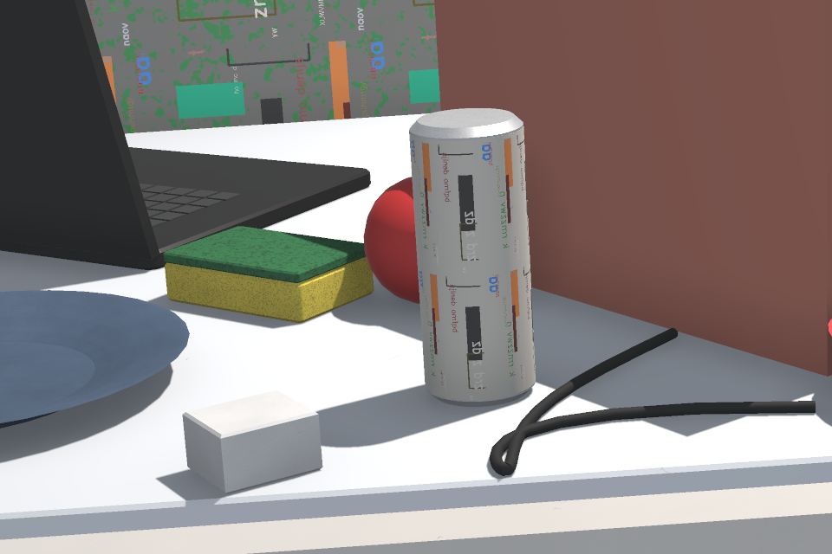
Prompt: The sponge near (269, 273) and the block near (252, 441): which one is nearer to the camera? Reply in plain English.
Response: The block is closest.

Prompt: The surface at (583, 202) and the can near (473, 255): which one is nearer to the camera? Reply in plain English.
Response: The can near (473, 255) is closest.

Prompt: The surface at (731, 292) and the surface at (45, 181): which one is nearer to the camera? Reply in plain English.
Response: The surface at (731, 292) is closest.

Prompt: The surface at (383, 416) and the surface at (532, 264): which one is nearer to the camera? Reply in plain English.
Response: The surface at (383, 416) is closest.

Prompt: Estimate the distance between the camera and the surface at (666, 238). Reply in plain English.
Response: It's 1038 millimetres away.

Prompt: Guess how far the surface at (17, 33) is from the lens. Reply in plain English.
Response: I'd estimate 1179 millimetres.

